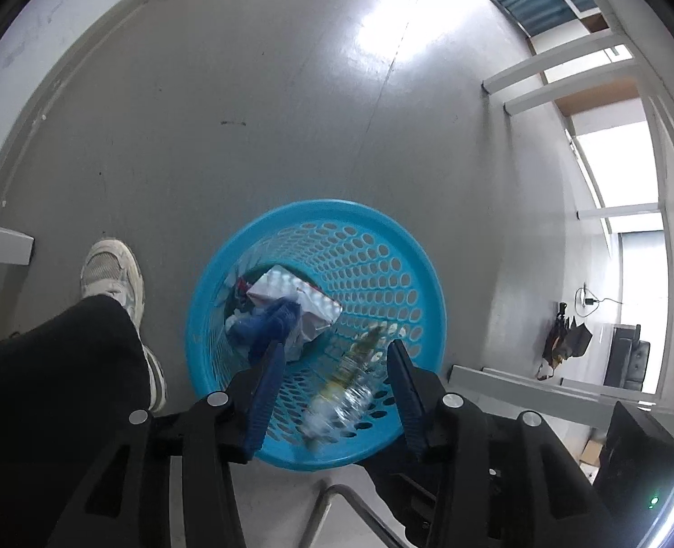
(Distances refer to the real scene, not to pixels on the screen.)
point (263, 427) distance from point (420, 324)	10.3 inches
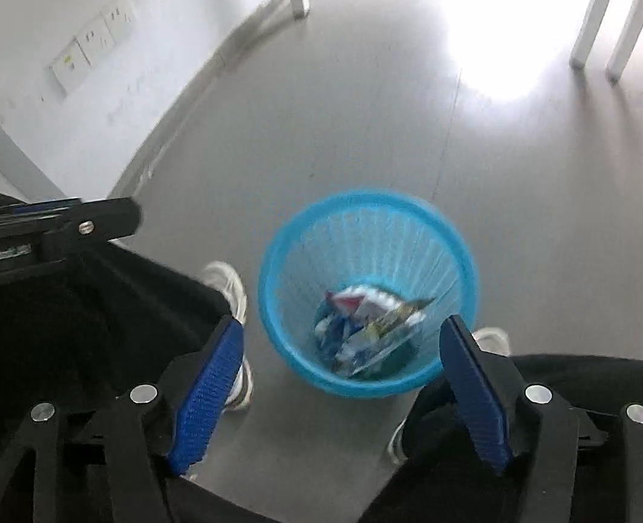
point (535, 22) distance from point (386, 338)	51.3 inches
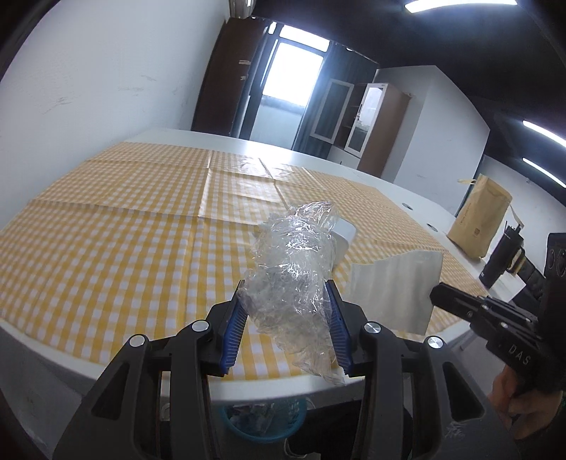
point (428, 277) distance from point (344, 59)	152.0 inches
